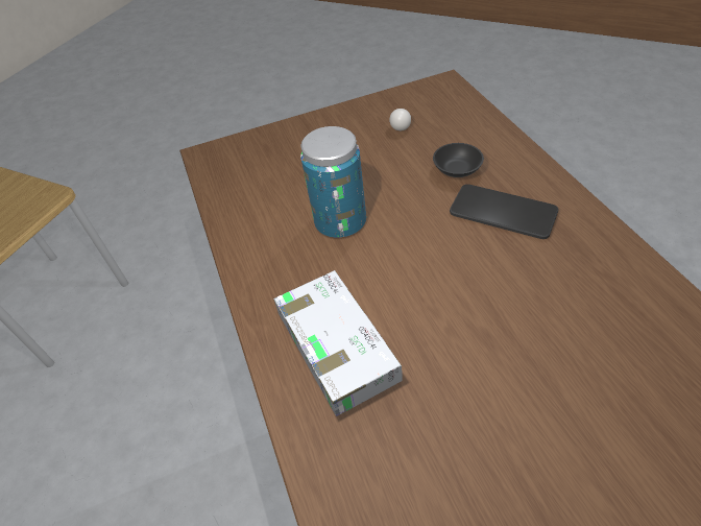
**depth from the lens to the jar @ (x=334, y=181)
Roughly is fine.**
741 millimeters.

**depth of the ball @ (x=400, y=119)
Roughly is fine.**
971 millimeters.

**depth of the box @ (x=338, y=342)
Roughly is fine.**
658 millimeters.

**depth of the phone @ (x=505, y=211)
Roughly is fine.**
822 millimeters.

